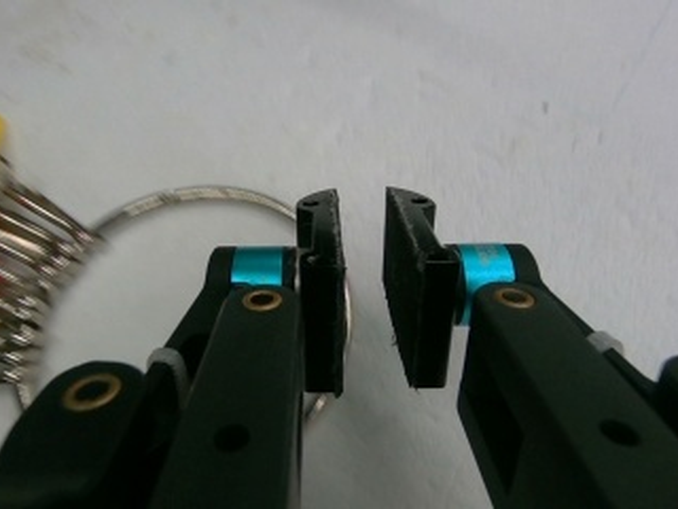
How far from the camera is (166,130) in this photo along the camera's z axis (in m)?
0.160

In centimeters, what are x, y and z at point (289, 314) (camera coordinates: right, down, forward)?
(-0.8, 0.9, 7.0)

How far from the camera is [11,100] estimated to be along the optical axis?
6.66 inches

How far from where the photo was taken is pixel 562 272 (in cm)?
13.0

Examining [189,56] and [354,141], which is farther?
[189,56]

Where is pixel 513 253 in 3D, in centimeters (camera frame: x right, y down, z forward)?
(3.3, 0.0, 8.9)

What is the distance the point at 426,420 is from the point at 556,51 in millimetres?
149

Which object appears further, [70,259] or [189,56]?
[189,56]

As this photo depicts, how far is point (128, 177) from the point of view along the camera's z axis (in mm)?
149

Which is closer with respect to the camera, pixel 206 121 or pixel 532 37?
pixel 206 121

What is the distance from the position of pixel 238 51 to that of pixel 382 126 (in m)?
0.069

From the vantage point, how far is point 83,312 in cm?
12.5

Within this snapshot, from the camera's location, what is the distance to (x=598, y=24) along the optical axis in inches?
7.35

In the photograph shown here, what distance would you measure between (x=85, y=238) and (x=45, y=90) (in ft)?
0.254

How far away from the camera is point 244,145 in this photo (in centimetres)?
15.6

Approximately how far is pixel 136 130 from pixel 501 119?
0.127 metres

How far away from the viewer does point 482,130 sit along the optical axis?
15.8 cm
